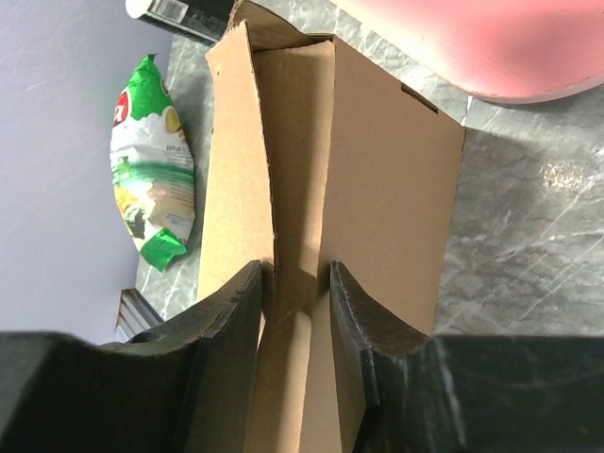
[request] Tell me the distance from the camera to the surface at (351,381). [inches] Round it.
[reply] 3 inches
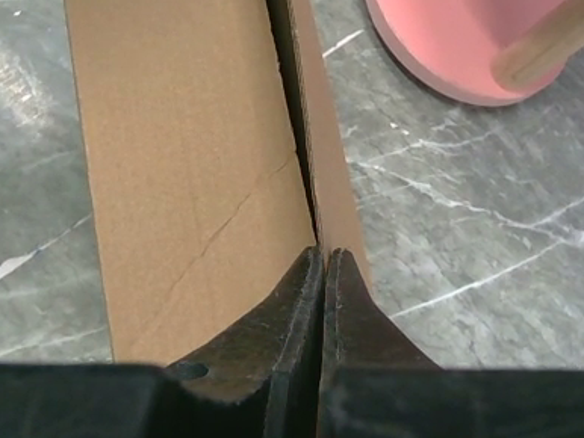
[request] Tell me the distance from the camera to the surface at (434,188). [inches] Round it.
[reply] 16 inches
